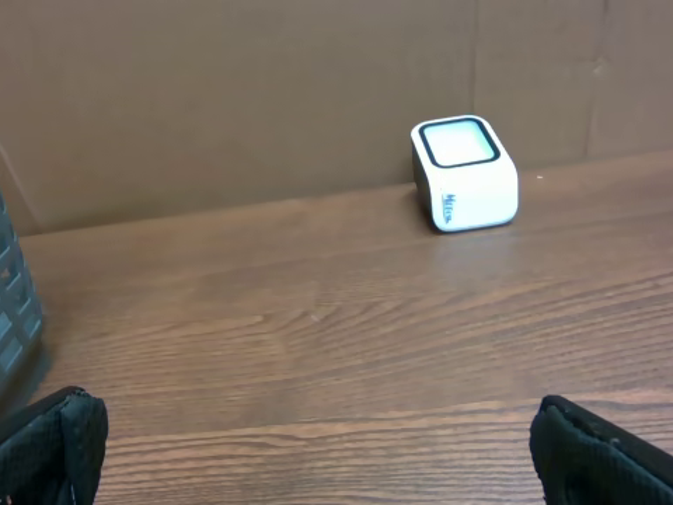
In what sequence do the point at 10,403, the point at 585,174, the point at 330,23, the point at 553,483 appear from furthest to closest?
the point at 585,174 → the point at 330,23 → the point at 10,403 → the point at 553,483

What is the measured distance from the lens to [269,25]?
0.528m

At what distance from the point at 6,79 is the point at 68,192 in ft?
0.530

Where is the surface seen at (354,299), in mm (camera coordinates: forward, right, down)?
(407, 15, 42)

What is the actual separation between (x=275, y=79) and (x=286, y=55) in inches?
1.24

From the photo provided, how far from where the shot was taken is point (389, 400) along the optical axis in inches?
12.02

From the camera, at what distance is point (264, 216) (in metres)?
0.584

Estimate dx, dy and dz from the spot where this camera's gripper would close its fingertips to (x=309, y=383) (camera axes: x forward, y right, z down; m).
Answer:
(0.231, -0.014, 0.060)

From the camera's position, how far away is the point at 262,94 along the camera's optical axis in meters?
0.570

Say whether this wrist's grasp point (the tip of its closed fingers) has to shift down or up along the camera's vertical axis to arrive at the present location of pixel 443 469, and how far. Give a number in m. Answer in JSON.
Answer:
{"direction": "down", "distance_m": 0.088}

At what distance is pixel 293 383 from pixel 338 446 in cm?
6.3

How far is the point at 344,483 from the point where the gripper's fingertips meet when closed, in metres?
0.190

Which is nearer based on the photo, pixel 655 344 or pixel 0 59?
pixel 655 344

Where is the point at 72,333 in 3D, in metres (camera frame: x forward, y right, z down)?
(0.414, -0.249, 0.076)

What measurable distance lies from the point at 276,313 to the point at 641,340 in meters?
0.277

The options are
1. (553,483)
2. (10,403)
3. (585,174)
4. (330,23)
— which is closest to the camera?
(553,483)

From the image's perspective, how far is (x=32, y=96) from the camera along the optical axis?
568 mm

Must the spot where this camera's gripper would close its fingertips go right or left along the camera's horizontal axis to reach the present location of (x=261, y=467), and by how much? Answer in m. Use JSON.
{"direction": "left", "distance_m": 0.040}

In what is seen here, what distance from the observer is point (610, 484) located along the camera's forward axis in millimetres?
74

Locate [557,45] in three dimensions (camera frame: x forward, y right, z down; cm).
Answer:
(54.3, 25.8, -24.3)

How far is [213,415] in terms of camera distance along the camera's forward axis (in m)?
0.310

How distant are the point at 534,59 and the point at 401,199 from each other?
0.227 meters

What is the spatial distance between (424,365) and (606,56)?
18.19 inches

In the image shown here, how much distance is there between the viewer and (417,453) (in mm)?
269

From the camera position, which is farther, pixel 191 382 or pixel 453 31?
pixel 453 31

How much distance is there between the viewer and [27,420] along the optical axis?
0.074 meters

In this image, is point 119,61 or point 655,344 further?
point 119,61
